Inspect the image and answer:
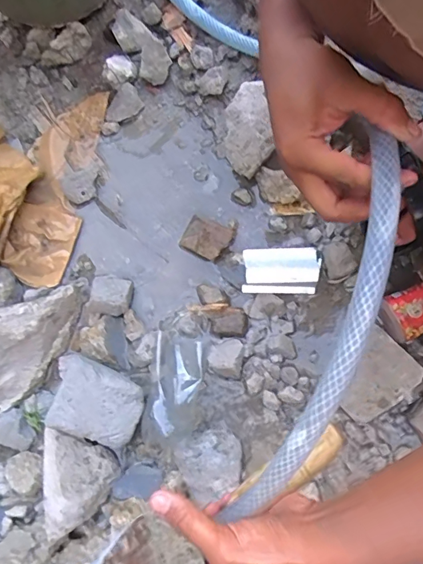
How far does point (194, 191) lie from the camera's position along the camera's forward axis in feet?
1.95

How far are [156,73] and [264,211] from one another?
24.3cm

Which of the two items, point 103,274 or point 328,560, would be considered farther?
point 103,274

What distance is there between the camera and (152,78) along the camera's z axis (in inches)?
23.89

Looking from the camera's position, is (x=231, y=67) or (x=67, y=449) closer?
(x=67, y=449)

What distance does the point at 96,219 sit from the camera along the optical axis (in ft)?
1.97

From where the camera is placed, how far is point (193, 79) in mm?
603

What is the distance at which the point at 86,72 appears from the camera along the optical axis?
24.44 inches

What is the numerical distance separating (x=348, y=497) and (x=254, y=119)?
428 mm

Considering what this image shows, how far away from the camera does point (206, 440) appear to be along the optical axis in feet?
1.76

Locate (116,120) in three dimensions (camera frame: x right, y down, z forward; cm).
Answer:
(-13.0, -22.0, 60.7)

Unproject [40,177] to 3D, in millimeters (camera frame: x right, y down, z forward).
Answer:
(-235, -144, 611)

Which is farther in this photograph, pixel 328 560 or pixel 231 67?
pixel 231 67

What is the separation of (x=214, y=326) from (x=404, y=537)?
12.59 inches

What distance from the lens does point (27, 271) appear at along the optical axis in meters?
0.60

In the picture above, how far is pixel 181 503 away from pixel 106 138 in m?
0.48

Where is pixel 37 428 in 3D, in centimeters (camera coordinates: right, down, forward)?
(-22.3, 18.7, 56.8)

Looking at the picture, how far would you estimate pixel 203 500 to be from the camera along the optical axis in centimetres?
51.1

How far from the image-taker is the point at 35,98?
62.8cm

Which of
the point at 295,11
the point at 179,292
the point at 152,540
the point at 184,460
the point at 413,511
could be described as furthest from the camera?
the point at 179,292

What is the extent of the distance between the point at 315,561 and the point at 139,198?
457 millimetres

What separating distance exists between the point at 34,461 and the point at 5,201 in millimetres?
329

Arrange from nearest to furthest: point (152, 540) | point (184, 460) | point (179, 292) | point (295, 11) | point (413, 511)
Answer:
1. point (413, 511)
2. point (295, 11)
3. point (152, 540)
4. point (184, 460)
5. point (179, 292)
